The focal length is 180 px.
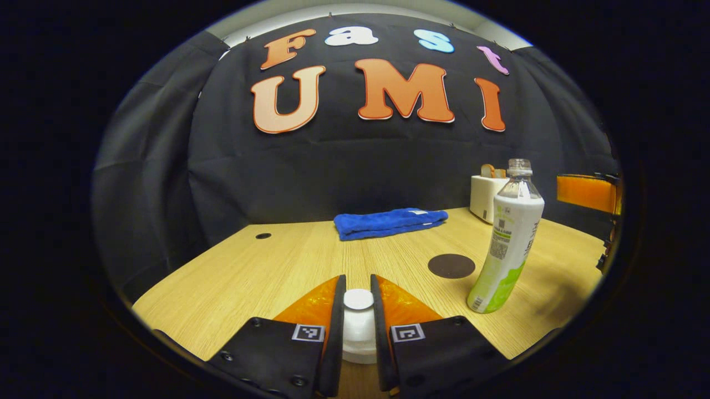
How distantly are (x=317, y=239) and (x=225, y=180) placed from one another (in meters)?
0.47

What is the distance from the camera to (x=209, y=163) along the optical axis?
0.53 m

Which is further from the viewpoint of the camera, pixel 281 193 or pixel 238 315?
pixel 281 193

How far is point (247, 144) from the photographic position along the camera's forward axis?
0.56m

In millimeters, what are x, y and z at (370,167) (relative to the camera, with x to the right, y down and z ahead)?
(52, -137, 603)

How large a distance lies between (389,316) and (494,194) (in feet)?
1.78

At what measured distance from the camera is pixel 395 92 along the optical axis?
51.6 centimetres

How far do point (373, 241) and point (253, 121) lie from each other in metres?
0.66

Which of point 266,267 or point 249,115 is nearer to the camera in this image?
point 266,267

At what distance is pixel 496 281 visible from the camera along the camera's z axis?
0.13 meters

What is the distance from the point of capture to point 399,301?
9.7 centimetres

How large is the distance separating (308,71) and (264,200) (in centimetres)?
60.7

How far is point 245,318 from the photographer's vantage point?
0.17 m

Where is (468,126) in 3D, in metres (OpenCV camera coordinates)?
(0.423, -0.323, 0.511)

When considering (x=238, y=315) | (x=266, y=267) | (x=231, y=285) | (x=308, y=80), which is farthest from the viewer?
(x=308, y=80)

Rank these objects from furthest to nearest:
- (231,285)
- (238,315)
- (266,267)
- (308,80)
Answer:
(308,80), (266,267), (231,285), (238,315)

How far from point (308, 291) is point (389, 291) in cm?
21.8

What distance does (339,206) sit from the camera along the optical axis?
0.65 metres

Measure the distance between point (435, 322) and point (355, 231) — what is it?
0.46 m

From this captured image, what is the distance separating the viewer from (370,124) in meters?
0.56

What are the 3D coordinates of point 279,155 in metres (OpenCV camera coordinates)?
(-0.274, -0.188, 0.581)

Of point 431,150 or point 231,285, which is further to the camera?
point 431,150

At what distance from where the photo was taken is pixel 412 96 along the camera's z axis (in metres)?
0.51
